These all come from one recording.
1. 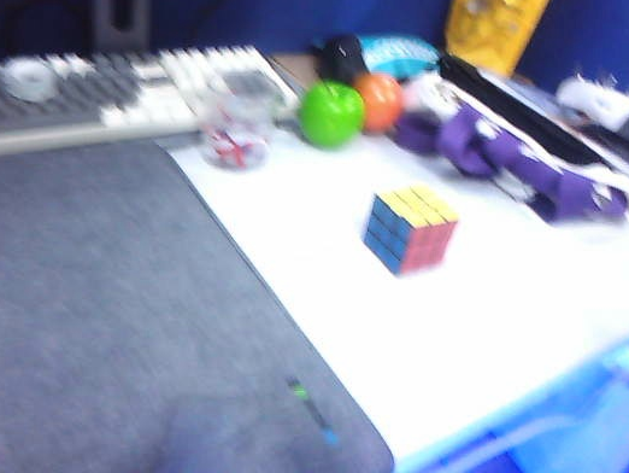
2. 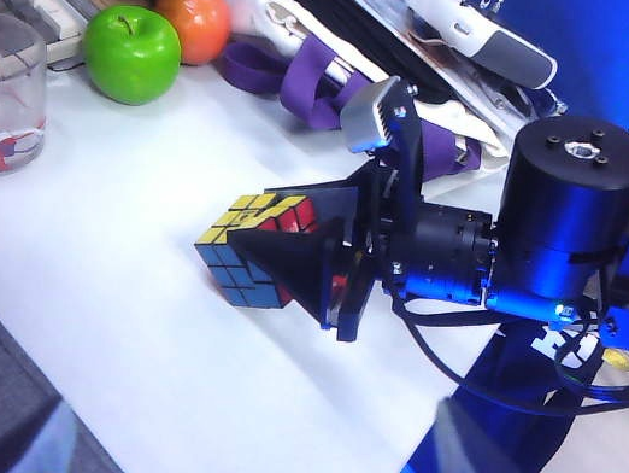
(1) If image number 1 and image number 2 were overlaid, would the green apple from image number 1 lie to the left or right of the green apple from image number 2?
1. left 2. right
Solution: 2.
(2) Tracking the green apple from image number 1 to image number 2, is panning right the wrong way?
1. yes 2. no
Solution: 1.
